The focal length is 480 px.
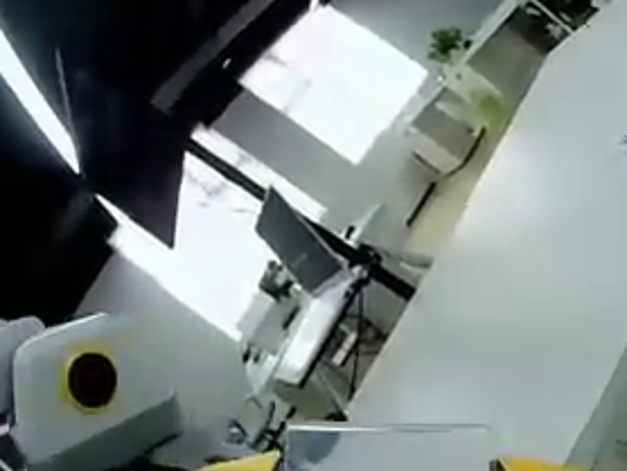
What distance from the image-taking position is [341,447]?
10.1cm

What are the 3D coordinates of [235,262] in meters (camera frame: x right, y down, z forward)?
(-0.735, 0.252, 4.456)

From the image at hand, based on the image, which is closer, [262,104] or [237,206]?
[237,206]

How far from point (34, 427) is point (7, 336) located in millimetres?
43

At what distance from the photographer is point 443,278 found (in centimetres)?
81.6

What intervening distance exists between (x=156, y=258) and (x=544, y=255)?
14.194ft

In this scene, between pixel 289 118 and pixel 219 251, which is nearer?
pixel 219 251

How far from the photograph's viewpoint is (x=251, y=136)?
488.6 centimetres

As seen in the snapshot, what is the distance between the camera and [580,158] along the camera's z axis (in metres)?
0.58

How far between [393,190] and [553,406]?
461.2cm

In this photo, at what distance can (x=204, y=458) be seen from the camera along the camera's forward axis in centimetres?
18.8

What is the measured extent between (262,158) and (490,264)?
4.35m

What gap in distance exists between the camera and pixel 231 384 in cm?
428.4

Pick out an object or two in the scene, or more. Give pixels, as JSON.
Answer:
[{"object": "clear divider", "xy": [386, 456]}]

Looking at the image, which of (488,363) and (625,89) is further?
(625,89)

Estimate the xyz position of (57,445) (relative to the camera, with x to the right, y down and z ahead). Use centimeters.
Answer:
(-10.4, 8.1, 15.6)

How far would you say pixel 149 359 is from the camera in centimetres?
19.5

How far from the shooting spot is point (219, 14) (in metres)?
3.86
